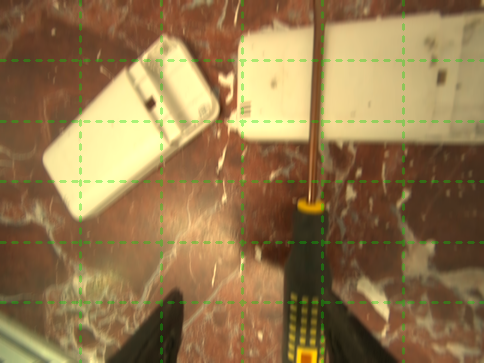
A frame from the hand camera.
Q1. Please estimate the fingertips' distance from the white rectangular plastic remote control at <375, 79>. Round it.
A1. 12 centimeters in a straight line.

